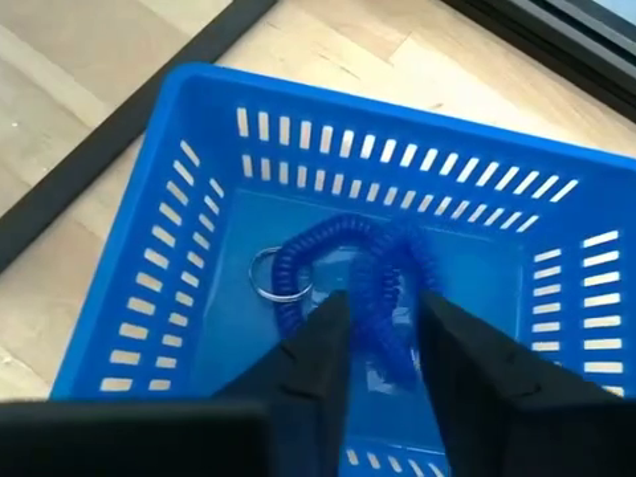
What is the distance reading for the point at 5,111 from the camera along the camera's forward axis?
0.604 ft

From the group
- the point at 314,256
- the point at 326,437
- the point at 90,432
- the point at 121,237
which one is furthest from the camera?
the point at 314,256

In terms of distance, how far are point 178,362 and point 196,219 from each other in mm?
48

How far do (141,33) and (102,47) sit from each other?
0.017 meters

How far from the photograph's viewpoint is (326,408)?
6.1cm

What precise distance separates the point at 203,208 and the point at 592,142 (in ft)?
0.588

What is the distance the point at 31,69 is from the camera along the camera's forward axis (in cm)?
19.1

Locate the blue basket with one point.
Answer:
(191, 199)

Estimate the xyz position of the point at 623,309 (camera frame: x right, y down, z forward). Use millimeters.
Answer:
(93, 22, 124)

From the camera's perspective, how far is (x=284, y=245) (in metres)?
0.165

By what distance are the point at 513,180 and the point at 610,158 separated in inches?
1.15

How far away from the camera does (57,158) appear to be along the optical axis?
179mm

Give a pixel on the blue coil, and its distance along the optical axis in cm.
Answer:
(370, 286), 16.2 cm

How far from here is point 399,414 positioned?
155 mm

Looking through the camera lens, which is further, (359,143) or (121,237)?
(359,143)

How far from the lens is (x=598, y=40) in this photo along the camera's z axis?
0.193 meters

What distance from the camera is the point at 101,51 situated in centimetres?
19.6

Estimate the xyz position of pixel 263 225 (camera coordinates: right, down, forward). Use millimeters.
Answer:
(-21, -5, 172)

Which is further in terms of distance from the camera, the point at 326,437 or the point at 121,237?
the point at 121,237
